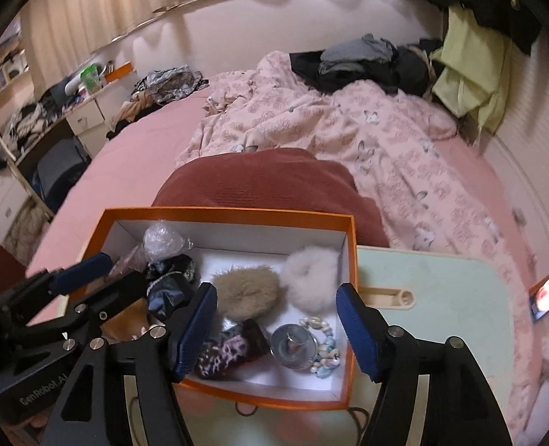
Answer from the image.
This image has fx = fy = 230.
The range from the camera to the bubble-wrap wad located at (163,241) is 0.180 meters.
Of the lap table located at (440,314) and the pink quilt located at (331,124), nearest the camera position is the lap table.
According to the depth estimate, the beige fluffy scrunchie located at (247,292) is 0.165 meters from the camera.
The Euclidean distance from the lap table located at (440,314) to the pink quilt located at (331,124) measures 0.432 meters.
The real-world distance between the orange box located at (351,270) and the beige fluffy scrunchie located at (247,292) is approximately 0.079 meters.
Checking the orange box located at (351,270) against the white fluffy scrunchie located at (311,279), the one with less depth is the orange box.
